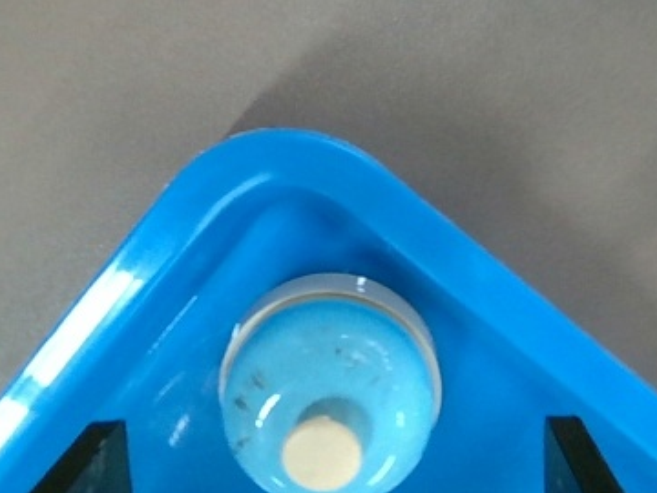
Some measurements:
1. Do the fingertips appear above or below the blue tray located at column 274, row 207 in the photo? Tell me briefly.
In the photo, the fingertips are below the blue tray located at column 274, row 207.
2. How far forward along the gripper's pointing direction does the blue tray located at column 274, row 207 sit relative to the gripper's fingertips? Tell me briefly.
Around 4.0cm forward.
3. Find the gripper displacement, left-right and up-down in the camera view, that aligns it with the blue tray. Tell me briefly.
Correction is 1.9cm to the left and 4.6cm up.
